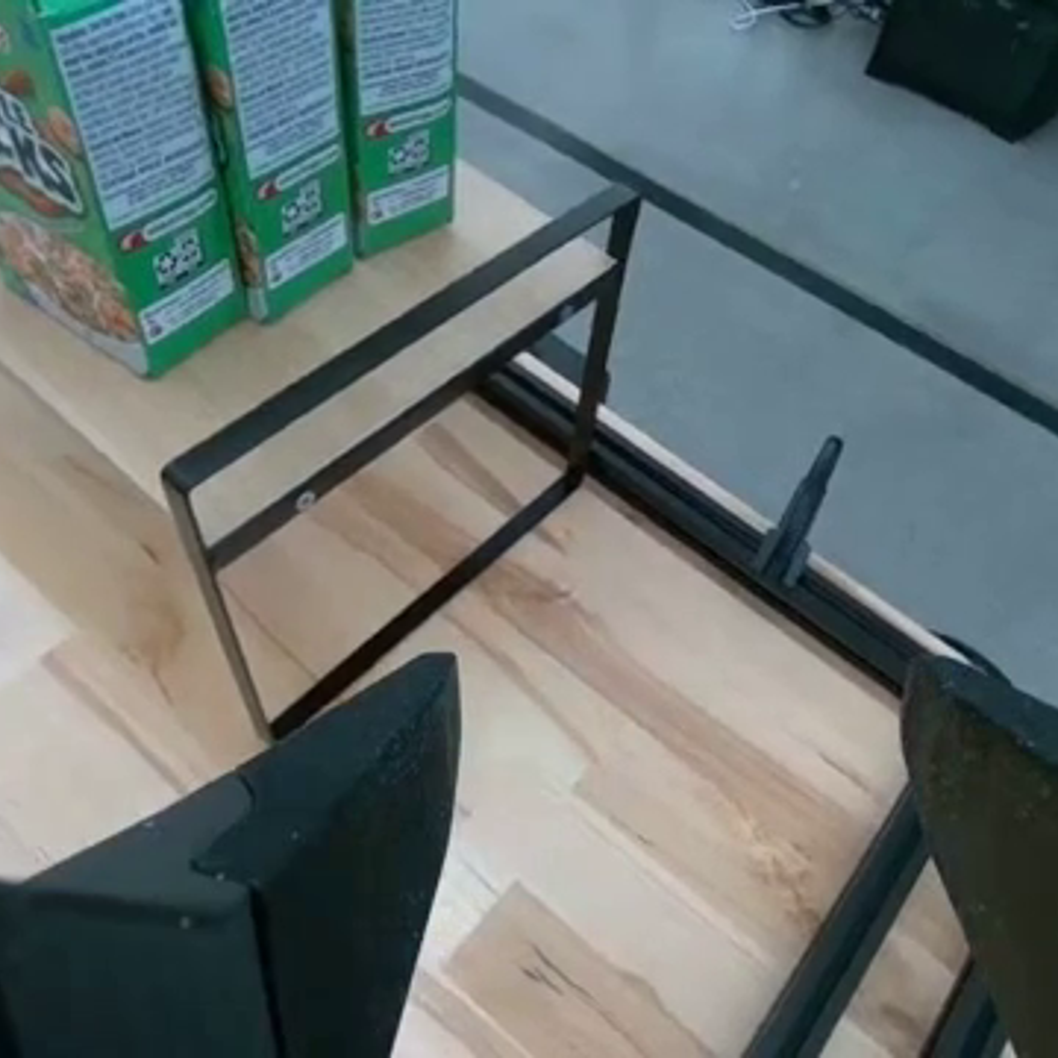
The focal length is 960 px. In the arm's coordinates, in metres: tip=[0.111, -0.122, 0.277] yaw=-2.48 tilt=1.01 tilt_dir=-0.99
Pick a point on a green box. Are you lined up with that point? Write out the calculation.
Green box: pixel (271, 63)
Where the gripper would land if lowered straight down: below the image
Offset right in the image: about -0.099 m
Offset up in the image: about 0.221 m
Image right, in the arm's axes = (cos(yaw), sin(yaw)) = (cos(-2.48), sin(-2.48)) = (-0.789, -0.614)
Image up, in the arm's axes = (-sin(yaw), cos(yaw)) = (0.614, -0.789)
Move = offset right * image right + offset up * image up = -0.099 * (-0.789, -0.614) + 0.221 * (0.614, -0.789) = (0.214, -0.114) m
Goal = tip + move = (0.111, -0.122) + (0.214, -0.114) = (0.325, -0.236) m
Distance to move = sqrt(0.214^2 + (-0.114)^2) = 0.242 m
Lined up (within 0.02 m)? 0.242 >= 0.02, so no
